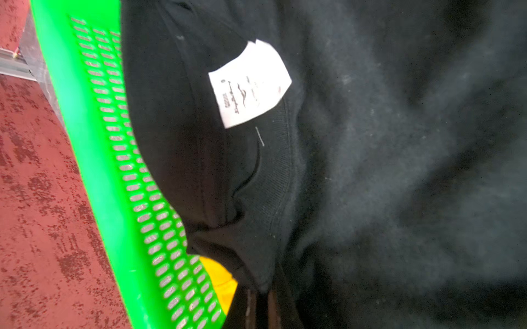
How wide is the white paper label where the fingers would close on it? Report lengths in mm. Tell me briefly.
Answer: To grasp the white paper label, the gripper must open about 47 mm.
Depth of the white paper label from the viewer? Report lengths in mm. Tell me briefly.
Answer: Relative to the camera, the white paper label sits at a depth of 114 mm.
